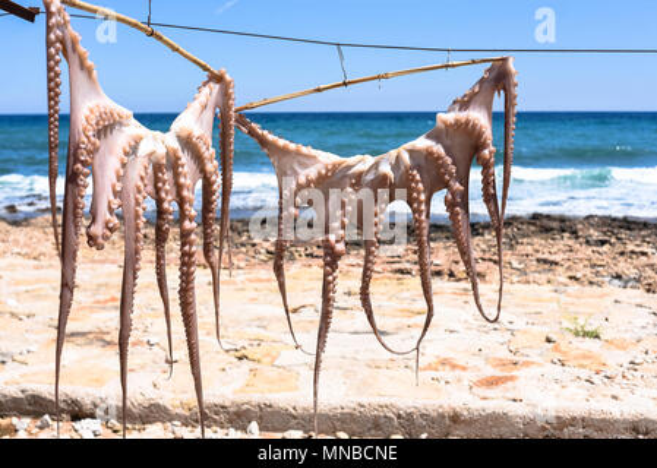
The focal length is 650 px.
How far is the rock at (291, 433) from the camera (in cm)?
295.2
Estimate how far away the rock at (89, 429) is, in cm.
299.6
